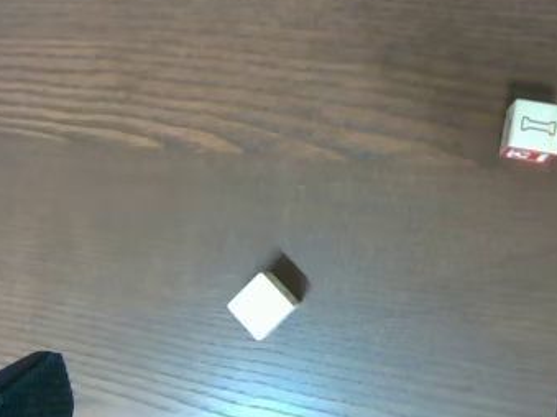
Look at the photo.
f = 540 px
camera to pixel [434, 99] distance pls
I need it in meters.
0.353 m

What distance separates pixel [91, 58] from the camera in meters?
0.411 m

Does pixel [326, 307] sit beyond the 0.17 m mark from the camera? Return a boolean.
true

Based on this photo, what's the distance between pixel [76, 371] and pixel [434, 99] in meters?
0.311 m

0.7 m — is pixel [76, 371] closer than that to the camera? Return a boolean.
true

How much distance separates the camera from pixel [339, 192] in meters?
0.359 m

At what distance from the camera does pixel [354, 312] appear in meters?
0.348 m

